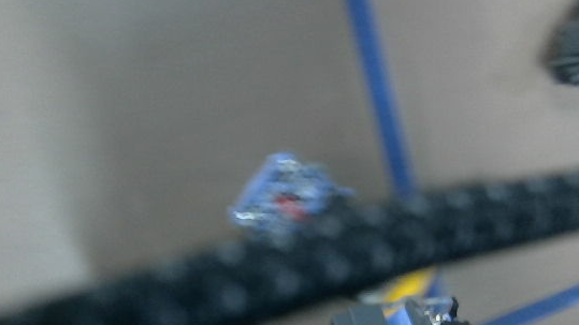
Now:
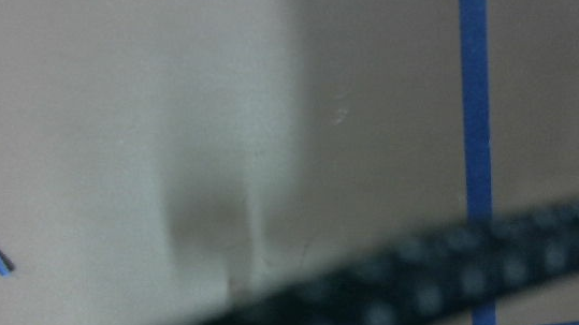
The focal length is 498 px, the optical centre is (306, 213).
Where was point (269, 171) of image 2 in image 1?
out of view
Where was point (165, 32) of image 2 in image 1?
out of view
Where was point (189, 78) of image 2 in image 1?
out of view
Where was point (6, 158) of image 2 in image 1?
out of view
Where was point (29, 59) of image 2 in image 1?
out of view
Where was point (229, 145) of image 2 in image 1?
out of view
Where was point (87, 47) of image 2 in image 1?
out of view
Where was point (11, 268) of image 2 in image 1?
out of view
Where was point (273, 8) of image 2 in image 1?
out of view
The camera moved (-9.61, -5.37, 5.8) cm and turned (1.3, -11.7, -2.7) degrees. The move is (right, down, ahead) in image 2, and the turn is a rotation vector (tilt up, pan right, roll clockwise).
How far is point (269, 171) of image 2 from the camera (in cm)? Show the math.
Match in image 1: out of view, so can't triangulate
Depth by eye ≈ 19.7 cm
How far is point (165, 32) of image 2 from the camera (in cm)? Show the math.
Match in image 1: out of view, so can't triangulate
Depth by eye ≈ 18.6 cm
